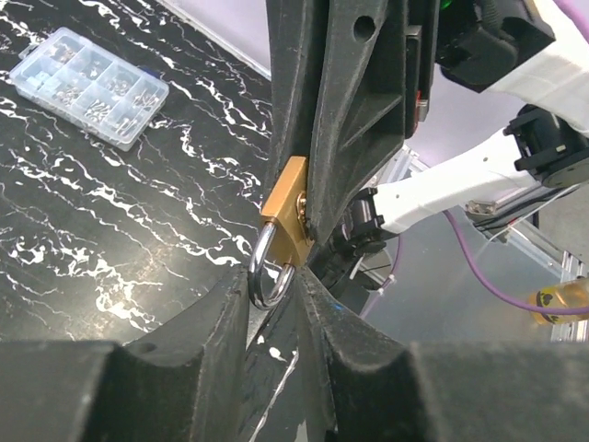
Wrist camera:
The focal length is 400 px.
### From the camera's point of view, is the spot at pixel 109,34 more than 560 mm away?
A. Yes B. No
A. Yes

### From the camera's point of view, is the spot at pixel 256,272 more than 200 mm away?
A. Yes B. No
B. No

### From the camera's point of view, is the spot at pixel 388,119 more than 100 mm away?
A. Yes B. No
A. Yes

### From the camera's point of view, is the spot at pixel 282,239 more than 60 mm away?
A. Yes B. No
A. Yes

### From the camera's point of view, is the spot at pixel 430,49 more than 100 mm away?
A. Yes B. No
A. Yes

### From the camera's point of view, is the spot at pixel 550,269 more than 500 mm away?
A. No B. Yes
B. Yes

